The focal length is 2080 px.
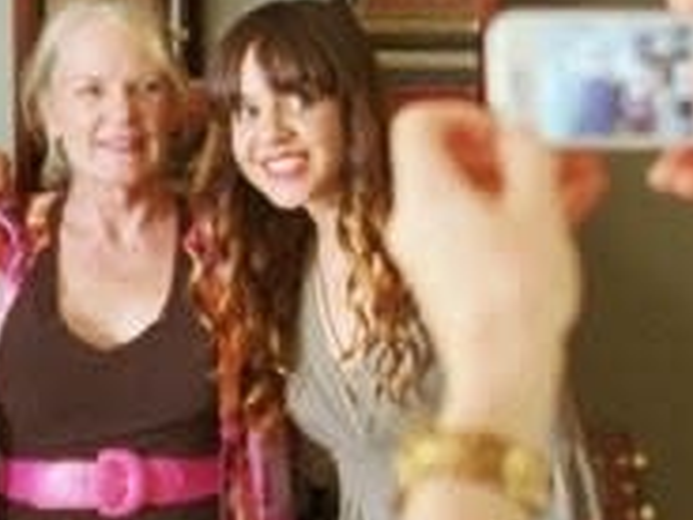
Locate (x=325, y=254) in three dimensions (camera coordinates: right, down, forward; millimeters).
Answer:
(-23, -6, 2260)

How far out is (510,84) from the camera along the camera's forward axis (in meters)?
0.93

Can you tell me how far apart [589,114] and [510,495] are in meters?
0.19

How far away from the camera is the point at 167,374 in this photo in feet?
7.20

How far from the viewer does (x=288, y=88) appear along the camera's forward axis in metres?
2.20

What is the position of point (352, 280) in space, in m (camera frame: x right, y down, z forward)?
(0.01, 0.02, 2.23)

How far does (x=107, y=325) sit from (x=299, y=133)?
294 millimetres

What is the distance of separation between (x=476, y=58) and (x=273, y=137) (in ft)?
2.01

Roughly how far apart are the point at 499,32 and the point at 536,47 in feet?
0.08

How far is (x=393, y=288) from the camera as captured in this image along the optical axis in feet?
7.20

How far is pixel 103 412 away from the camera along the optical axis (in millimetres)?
2199

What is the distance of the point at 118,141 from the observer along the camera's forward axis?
2.24 metres

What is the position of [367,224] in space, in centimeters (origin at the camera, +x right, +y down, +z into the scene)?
(2, -4, 222)

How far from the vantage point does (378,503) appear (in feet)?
7.13

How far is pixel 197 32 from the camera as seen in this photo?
289cm

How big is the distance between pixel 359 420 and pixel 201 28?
2.89ft

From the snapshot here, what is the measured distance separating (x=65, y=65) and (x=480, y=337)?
1516 mm

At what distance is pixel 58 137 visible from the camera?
2.32m
